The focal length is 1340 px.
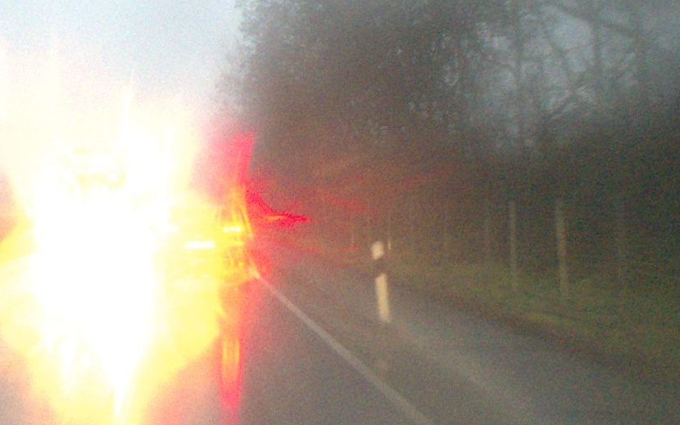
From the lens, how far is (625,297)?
72.9 ft

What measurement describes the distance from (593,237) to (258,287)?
7.16 metres

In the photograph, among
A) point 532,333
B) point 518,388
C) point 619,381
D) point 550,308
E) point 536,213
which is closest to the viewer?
point 518,388

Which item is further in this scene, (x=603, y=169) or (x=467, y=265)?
(x=467, y=265)

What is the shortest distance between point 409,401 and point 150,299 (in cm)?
1218

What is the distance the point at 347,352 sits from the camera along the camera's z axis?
14.5 m

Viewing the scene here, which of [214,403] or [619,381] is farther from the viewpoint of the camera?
[214,403]

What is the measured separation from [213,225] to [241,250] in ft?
2.06

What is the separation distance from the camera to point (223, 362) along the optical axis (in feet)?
74.5

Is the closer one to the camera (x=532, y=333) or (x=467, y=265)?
(x=532, y=333)

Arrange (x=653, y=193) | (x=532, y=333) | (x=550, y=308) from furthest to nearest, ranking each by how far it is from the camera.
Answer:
1. (x=653, y=193)
2. (x=550, y=308)
3. (x=532, y=333)

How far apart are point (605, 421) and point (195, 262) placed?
40.9ft

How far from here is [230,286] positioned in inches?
894

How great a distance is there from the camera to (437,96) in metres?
35.8

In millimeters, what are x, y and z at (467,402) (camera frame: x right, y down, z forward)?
(1015, 1450, 10857)

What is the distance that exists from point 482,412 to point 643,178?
47.0 feet

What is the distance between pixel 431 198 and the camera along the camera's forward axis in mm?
43058

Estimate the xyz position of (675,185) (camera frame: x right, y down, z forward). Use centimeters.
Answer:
(511, -38, 2108)

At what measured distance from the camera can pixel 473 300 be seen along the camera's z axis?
934 inches

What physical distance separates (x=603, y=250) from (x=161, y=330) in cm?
819

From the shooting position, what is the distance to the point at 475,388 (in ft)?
40.1

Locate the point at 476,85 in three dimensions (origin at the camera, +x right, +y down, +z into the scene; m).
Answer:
(3.31, -2.94, 33.10)

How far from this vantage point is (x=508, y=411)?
10.7m
